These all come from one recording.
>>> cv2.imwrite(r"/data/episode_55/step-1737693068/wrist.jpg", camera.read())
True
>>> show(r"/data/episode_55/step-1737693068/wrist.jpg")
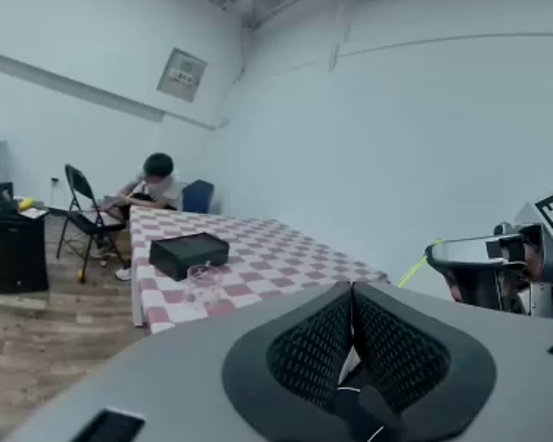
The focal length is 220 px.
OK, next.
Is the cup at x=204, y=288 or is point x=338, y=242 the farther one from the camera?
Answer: Point x=338, y=242
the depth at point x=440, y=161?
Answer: 32.9 in
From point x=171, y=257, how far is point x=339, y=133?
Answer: 45.9 in
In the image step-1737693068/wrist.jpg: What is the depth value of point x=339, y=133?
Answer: 52.2 in
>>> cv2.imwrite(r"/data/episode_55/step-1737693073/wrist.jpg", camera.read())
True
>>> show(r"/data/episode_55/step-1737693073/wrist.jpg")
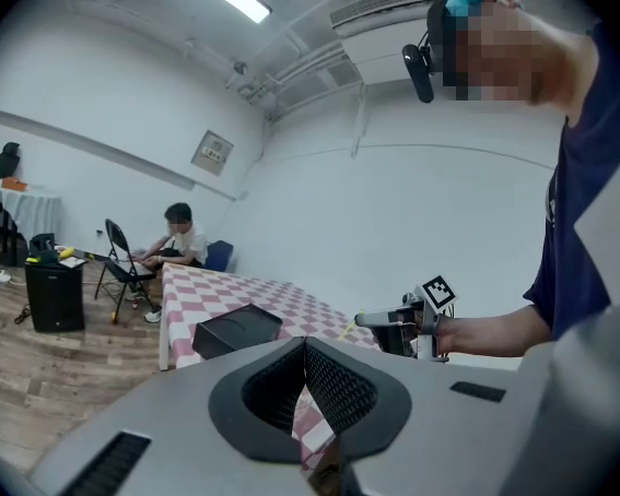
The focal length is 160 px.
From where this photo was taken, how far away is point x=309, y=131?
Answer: 72.6 in
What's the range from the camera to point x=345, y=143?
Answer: 57.2 in
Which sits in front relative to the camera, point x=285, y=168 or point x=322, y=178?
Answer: Point x=322, y=178
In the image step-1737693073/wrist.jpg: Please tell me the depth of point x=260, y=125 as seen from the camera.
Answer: 91.8 in
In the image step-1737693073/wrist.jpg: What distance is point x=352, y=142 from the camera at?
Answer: 53.0 in
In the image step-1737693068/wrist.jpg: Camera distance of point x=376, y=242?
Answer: 44.3 in
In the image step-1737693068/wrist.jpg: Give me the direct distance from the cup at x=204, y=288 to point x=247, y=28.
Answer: 131.5 in
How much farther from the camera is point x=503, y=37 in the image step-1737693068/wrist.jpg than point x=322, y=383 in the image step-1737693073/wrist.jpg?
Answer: 15.5 in
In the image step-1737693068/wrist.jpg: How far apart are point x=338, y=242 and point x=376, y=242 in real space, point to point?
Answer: 10.2 in
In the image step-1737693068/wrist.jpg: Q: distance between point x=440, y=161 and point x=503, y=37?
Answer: 31.4 in
